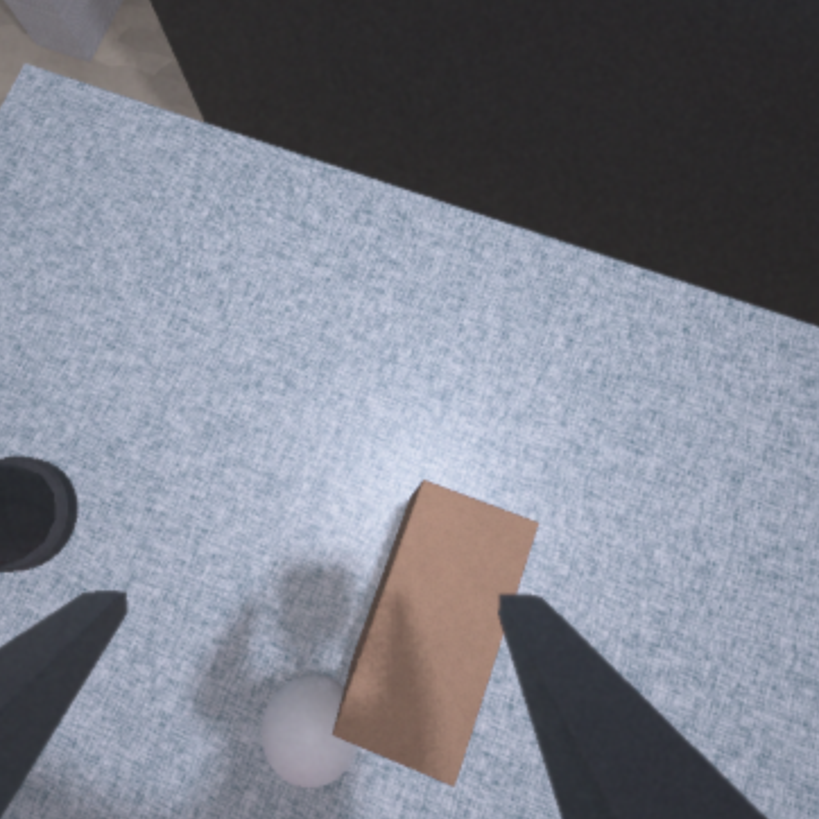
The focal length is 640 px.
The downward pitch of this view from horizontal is 79°.
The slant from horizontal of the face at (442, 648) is 0°.
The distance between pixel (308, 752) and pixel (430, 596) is 175 mm.
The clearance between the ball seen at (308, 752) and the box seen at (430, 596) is 14 mm.
